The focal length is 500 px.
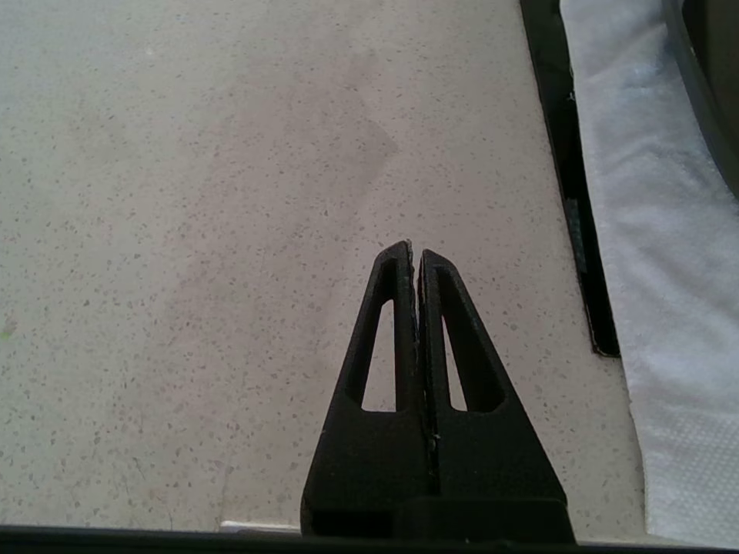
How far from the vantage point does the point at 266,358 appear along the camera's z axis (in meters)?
0.30

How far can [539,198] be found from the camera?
1.199 ft

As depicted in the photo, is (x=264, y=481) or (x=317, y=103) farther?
(x=317, y=103)

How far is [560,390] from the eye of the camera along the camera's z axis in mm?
290

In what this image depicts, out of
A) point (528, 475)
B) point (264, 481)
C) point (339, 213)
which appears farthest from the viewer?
point (339, 213)

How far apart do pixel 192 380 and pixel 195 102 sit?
24.4 cm

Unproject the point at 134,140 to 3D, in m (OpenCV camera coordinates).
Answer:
(-0.185, -0.107, 0.387)

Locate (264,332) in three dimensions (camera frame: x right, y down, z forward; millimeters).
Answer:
(-65, 34, 304)

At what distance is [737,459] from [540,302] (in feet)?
0.43

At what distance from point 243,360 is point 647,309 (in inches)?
9.78

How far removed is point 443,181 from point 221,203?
16.3 centimetres

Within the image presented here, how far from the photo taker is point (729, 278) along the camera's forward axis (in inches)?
12.41

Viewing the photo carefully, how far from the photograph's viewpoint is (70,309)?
30.9 cm

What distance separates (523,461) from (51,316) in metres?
0.32

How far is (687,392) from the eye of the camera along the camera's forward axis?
0.28 m

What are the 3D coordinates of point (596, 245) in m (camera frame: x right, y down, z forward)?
(0.153, -0.021, 0.339)

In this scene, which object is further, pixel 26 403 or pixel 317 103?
pixel 317 103

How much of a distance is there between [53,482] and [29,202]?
0.20m

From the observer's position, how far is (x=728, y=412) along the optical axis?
0.28m

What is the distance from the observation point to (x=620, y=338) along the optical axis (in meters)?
0.30

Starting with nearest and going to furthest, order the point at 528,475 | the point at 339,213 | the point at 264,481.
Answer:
the point at 528,475, the point at 264,481, the point at 339,213

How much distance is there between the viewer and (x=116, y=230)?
0.34 metres

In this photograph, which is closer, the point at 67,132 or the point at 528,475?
the point at 528,475
